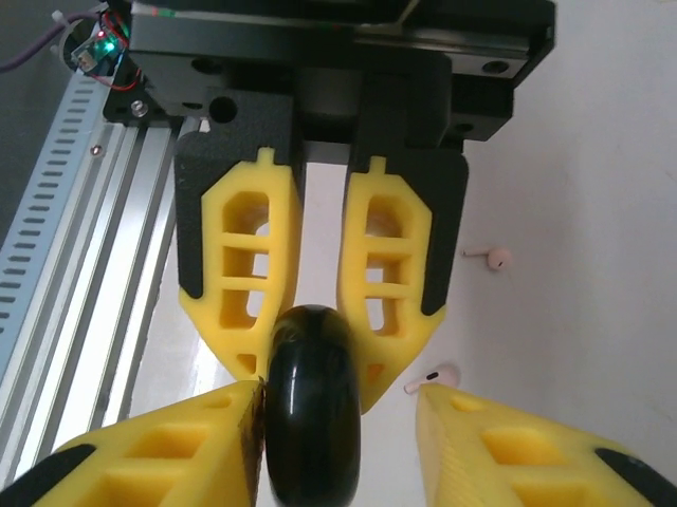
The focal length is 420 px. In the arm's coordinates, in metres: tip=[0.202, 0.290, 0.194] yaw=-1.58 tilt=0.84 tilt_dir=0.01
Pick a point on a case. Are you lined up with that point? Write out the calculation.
Case: pixel (309, 413)
Going straight down, the gripper lands at: (342, 401)
Offset right in the image ≈ -0.005 m
Offset up in the image ≈ -0.003 m
Image right, in the arm's axes = (cos(yaw), sin(yaw)) = (cos(-1.58), sin(-1.58)) = (-0.009, -1.000)
Image up, in the arm's axes = (-sin(yaw), cos(yaw)) = (1.000, -0.009)
Move = offset right × image right + offset up × image up = -0.005 × (-0.009, -1.000) + (-0.003) × (1.000, -0.009) = (-0.003, 0.005) m
Goal = tip + move = (0.202, 0.290) + (-0.003, 0.005) = (0.199, 0.295) m
Length of the move = √((-0.003)² + 0.005²) = 0.006 m
Lined up (within 0.02 m)? 0.006 < 0.02, so yes
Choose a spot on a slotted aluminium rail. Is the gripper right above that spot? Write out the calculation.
Slotted aluminium rail: pixel (74, 211)
Going straight down, the gripper lands at: (342, 401)
Offset right in the image ≈ -0.218 m
Offset up in the image ≈ 0.148 m
Image right, in the arm's axes = (cos(yaw), sin(yaw)) = (cos(-1.58), sin(-1.58)) = (-0.009, -1.000)
Image up, in the arm's axes = (-sin(yaw), cos(yaw)) = (1.000, -0.009)
Move = offset right × image right + offset up × image up = -0.218 × (-0.009, -1.000) + 0.148 × (1.000, -0.009) = (0.150, 0.217) m
Goal = tip + move = (0.202, 0.290) + (0.150, 0.217) = (0.352, 0.507) m
Length of the move = √(0.150² + 0.217²) = 0.264 m
Lined up (within 0.02 m)? 0.264 ≥ 0.02, so no
